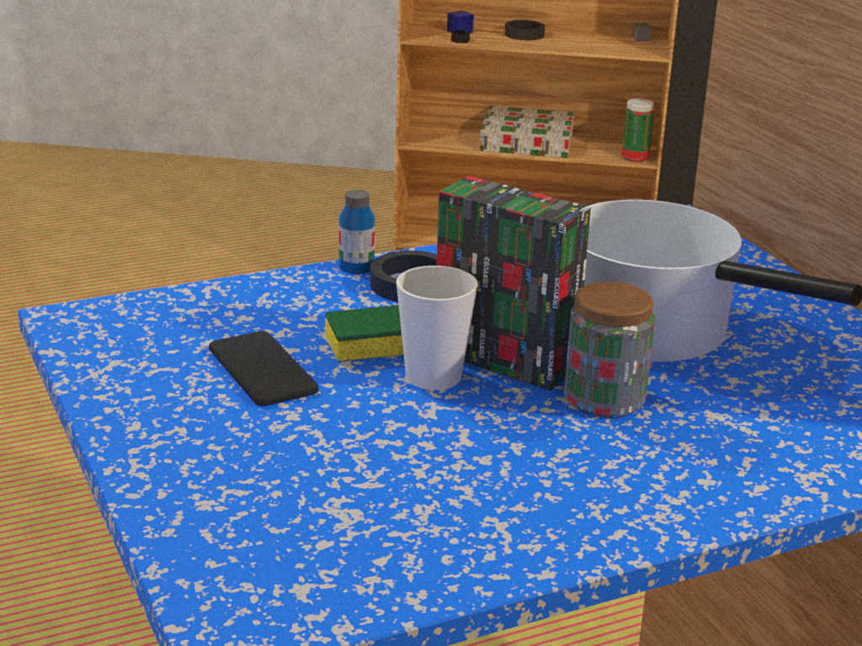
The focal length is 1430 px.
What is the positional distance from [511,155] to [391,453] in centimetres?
201.4

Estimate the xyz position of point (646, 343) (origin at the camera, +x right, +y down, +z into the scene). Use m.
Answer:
(0.218, 0.021, 1.451)

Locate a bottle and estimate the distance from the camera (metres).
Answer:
(356, 233), 1.751 metres

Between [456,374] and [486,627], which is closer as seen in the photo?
[486,627]

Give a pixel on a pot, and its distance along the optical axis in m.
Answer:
(689, 290), 1.557 m

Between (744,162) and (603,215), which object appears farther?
(744,162)

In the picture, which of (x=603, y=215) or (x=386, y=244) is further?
(x=386, y=244)

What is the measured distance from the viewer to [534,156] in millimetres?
3335

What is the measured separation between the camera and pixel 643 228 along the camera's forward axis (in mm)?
1730

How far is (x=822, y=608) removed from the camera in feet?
6.279

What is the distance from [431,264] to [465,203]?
0.929 feet

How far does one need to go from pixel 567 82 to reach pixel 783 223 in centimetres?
164.9

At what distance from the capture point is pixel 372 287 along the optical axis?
5.684 feet

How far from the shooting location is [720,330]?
1619mm

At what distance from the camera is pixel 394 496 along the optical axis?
1336 millimetres

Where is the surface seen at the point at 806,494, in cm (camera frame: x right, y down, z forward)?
(35.8, 16.3, 136.2)

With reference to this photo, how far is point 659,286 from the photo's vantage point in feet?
5.084

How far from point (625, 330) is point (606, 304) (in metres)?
0.033

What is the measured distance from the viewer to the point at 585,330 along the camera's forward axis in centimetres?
144.3
